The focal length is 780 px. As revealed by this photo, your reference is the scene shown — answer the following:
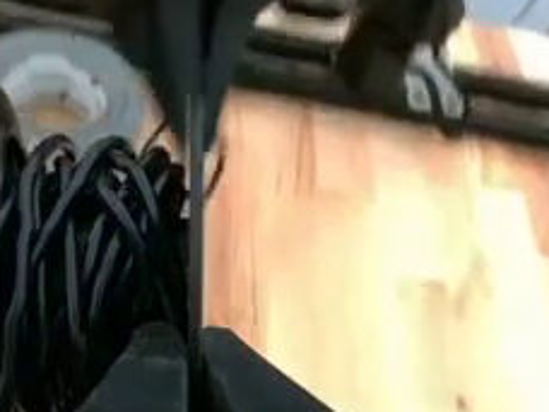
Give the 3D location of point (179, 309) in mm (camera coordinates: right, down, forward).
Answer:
(-14, 15, 116)

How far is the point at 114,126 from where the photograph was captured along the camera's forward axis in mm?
536

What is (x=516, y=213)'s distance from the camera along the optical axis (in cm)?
68.0

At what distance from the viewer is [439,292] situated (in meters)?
0.597

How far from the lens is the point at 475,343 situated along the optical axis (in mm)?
575

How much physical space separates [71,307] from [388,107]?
61.7 centimetres

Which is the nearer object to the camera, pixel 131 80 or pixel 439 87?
pixel 131 80

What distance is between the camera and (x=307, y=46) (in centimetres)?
71.8

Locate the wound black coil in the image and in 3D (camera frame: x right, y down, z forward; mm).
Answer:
[54,278], at (-33, 11, 114)

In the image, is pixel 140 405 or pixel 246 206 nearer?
pixel 140 405

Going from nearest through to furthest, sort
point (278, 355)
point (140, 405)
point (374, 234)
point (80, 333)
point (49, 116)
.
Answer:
1. point (140, 405)
2. point (80, 333)
3. point (278, 355)
4. point (49, 116)
5. point (374, 234)

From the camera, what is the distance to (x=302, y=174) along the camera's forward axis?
0.634 metres

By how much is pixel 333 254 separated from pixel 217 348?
0.496 metres

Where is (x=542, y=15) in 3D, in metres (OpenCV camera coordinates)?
(0.613, -0.446, 1.997)

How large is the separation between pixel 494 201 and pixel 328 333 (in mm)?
219

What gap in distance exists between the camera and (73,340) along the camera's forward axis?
11.2 centimetres

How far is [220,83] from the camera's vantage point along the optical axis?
281mm
